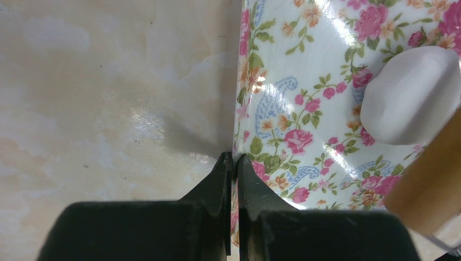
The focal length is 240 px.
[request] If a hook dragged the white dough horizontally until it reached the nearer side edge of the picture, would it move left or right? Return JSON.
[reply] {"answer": "right"}
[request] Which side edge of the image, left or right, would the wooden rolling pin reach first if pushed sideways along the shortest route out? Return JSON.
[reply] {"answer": "right"}
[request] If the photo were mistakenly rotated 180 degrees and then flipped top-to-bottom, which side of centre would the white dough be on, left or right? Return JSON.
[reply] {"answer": "left"}
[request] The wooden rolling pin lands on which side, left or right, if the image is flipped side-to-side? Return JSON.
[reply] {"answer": "left"}
